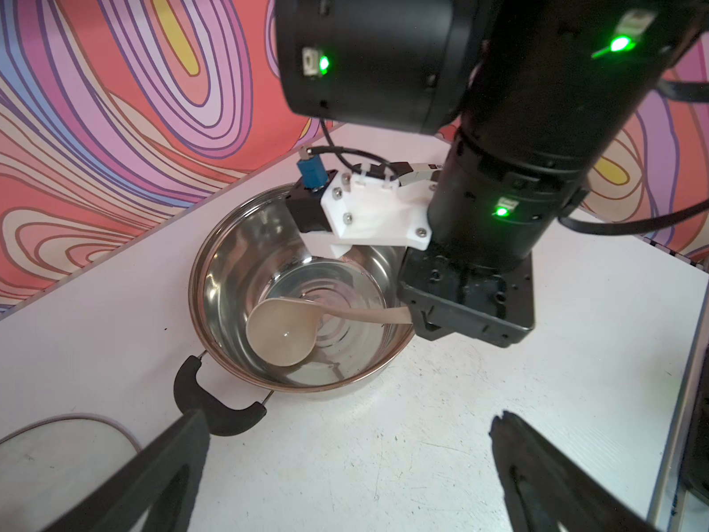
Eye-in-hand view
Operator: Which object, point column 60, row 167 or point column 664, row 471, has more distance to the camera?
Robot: point column 60, row 167
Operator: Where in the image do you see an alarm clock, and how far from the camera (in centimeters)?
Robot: not in the image
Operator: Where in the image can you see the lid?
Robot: column 39, row 459
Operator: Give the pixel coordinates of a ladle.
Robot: column 282, row 333
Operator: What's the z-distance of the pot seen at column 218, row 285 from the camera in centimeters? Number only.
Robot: 34.8
